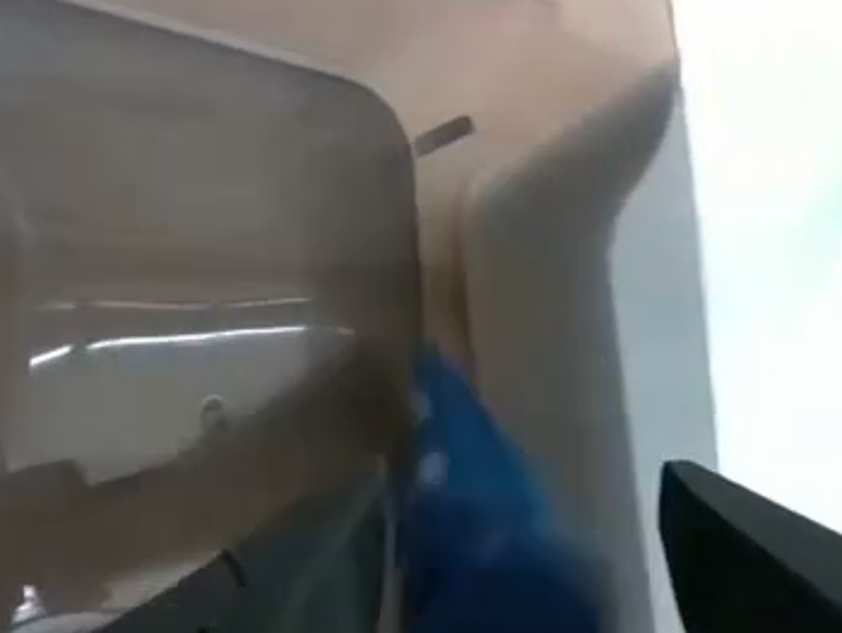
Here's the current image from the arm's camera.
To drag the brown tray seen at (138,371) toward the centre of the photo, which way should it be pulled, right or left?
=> Right.
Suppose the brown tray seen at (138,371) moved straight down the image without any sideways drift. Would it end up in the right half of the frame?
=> No.
